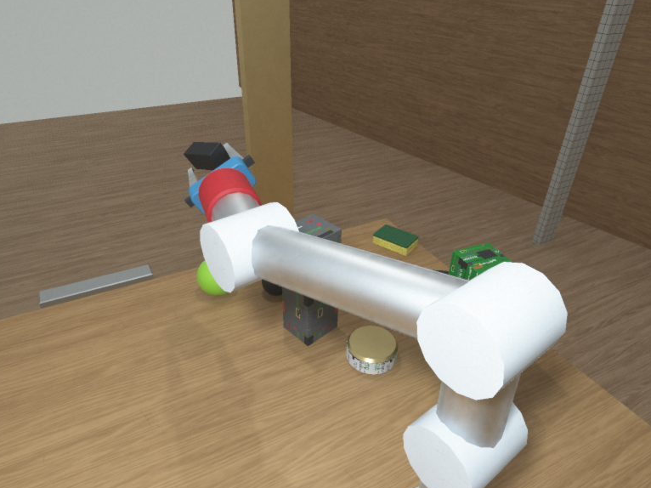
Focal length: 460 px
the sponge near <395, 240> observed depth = 1042 mm
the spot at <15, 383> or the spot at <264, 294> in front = the spot at <15, 383>
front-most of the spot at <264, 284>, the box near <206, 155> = the box near <206, 155>
